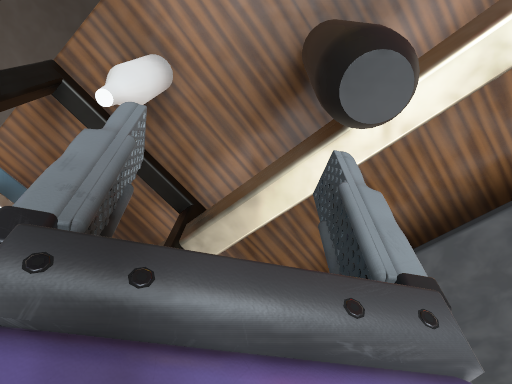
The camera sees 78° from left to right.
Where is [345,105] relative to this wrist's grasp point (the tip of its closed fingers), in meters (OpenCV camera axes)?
(0.065, -0.036, 0.047)

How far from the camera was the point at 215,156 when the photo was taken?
442mm

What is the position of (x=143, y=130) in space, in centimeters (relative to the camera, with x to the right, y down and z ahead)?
(-4.9, -2.7, 13.8)

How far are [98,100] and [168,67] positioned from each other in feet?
0.41

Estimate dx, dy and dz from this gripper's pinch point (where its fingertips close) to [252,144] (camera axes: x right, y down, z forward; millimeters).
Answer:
(4, -46, 277)

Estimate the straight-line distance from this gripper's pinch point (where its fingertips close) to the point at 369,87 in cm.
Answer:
9.9

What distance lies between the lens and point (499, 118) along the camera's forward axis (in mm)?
390

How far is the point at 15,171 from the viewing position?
0.48m

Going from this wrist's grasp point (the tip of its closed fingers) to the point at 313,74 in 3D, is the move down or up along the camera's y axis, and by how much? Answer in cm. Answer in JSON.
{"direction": "up", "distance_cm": 6.9}

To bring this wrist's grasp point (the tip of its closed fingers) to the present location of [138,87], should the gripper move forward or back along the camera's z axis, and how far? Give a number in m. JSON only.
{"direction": "forward", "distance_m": 0.157}

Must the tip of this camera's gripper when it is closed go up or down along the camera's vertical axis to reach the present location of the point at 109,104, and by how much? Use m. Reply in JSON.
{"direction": "up", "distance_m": 0.059}

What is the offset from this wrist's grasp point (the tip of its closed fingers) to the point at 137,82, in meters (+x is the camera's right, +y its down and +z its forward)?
(-0.106, -0.088, 0.156)

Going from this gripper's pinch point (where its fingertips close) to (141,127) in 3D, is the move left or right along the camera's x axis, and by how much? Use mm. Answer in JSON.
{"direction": "left", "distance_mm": 39}

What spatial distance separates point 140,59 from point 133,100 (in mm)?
60

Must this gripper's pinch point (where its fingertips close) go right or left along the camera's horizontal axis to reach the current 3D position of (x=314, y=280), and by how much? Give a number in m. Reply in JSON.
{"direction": "right", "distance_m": 0.021}

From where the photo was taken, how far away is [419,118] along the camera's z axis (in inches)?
11.55

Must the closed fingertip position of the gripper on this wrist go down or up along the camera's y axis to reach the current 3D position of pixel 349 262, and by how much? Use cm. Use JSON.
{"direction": "down", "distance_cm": 4.4}

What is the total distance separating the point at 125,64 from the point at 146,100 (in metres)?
0.04

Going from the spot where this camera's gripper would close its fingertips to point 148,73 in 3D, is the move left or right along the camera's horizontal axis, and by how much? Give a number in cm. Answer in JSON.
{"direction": "left", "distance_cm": 10.2}

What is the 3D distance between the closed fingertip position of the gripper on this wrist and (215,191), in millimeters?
322
